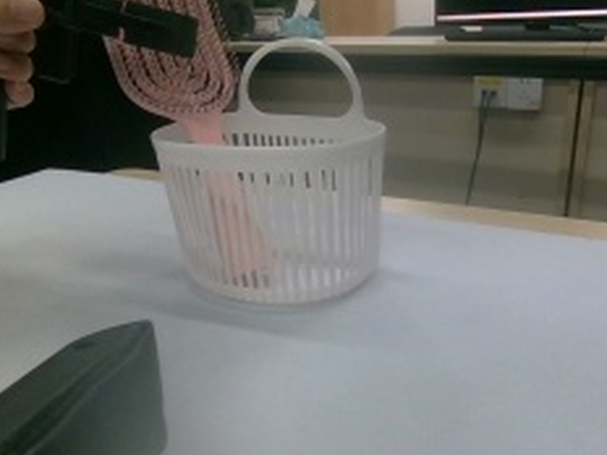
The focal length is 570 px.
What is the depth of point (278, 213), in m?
0.306
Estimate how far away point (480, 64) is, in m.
1.405
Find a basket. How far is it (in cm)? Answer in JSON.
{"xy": [276, 192], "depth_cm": 30.0}
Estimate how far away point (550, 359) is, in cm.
28.0
